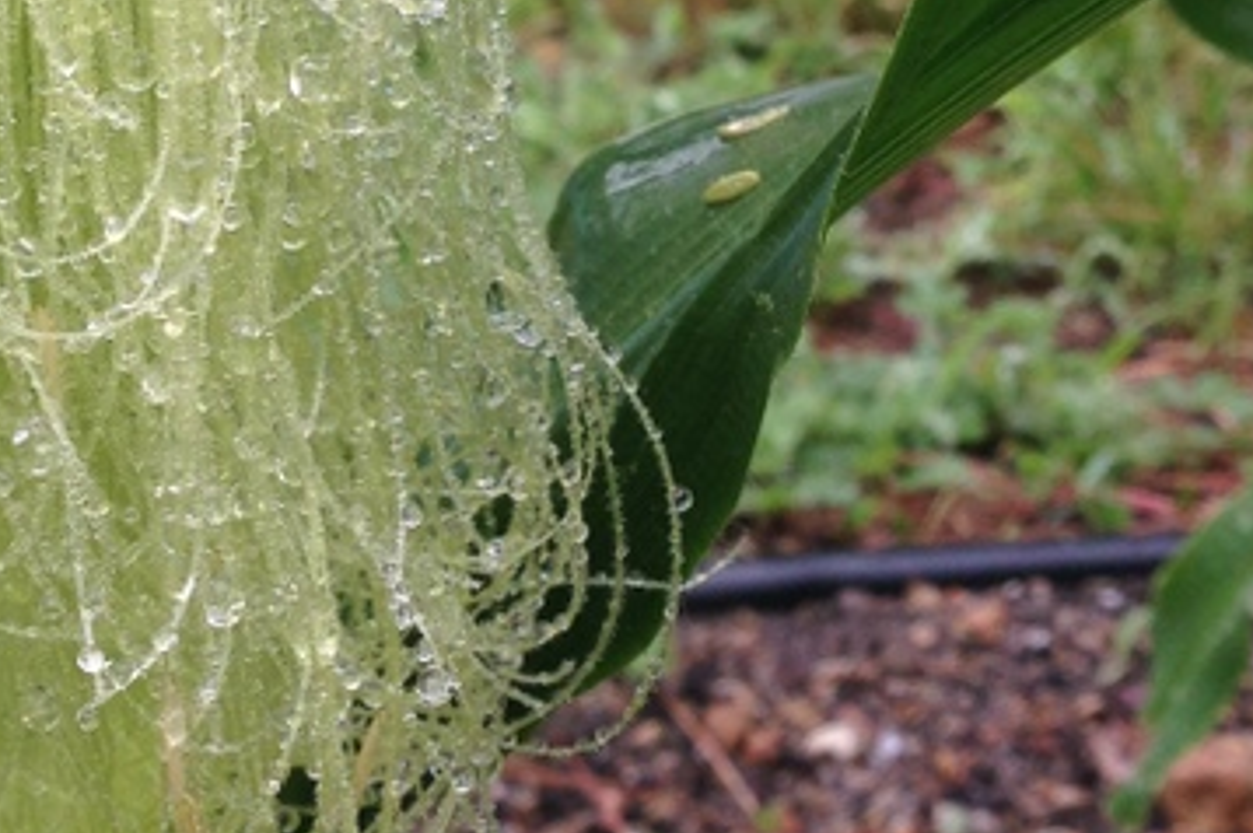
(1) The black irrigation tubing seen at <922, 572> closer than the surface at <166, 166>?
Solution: no
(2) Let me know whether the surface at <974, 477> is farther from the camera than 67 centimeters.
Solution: yes
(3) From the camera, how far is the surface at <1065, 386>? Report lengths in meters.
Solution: approximately 1.645 meters
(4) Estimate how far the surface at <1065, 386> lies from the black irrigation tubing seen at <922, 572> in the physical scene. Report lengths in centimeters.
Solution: approximately 14.0 centimeters
